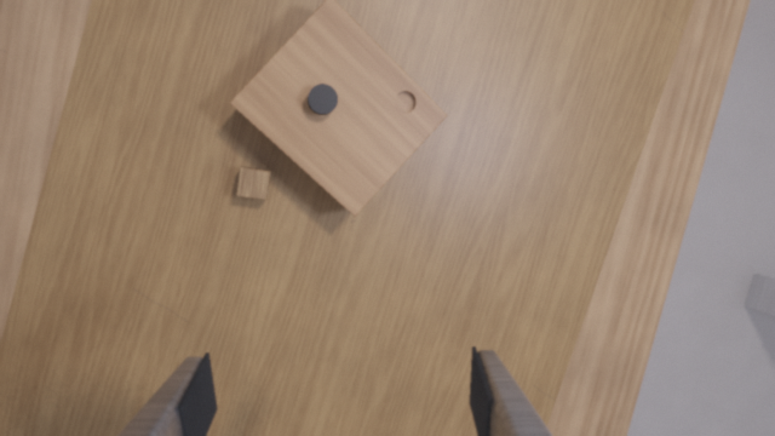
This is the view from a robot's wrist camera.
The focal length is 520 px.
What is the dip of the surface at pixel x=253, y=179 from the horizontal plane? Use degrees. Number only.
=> 0
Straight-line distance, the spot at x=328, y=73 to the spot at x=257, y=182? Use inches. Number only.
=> 3.3
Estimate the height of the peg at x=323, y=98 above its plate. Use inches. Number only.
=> 0.4
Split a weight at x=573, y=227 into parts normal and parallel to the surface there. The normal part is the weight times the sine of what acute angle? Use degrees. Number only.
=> 90
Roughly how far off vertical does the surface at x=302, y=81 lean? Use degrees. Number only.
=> 90
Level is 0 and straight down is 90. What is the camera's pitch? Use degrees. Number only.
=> 77
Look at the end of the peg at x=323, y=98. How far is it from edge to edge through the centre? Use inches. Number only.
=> 0.7
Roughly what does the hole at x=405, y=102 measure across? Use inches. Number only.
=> 0.5
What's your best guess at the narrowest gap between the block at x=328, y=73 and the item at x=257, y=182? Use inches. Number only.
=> 0.6
